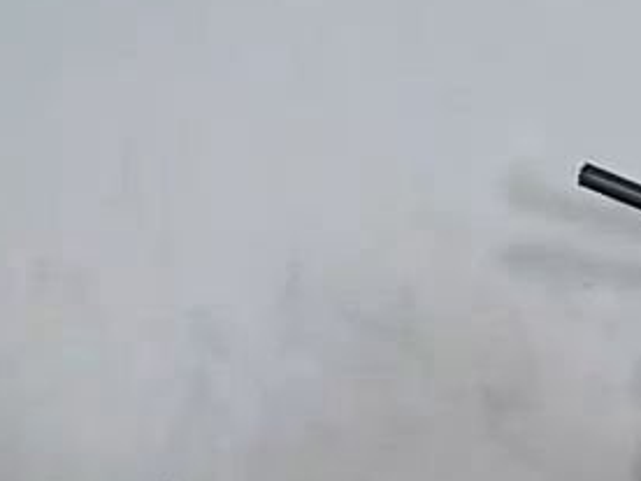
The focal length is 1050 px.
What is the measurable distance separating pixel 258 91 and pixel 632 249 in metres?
0.08

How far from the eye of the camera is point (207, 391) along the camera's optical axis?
0.19m

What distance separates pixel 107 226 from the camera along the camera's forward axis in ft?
0.69

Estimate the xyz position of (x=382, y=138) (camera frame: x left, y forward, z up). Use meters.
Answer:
(-0.012, 0.216, 0.020)

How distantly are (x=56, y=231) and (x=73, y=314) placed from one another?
0.02m

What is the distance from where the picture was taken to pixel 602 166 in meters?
0.21

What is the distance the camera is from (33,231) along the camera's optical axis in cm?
20.9

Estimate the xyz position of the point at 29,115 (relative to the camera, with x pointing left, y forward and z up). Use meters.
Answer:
(0.061, 0.221, 0.026)

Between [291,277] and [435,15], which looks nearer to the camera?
[291,277]

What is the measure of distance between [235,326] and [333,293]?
0.064 ft

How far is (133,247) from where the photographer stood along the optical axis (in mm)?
207

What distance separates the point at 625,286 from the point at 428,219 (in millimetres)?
38

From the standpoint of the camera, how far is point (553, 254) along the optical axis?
0.20 m

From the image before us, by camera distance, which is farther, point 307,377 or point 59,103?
point 59,103

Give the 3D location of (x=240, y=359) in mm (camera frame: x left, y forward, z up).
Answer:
(15, 196, -22)

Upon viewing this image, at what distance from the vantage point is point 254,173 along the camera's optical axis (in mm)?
213

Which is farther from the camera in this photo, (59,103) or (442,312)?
(59,103)

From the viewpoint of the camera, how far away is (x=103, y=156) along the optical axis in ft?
0.71

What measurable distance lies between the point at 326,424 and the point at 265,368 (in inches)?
0.61

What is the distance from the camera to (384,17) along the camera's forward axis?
0.23 metres

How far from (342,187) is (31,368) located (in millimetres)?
70
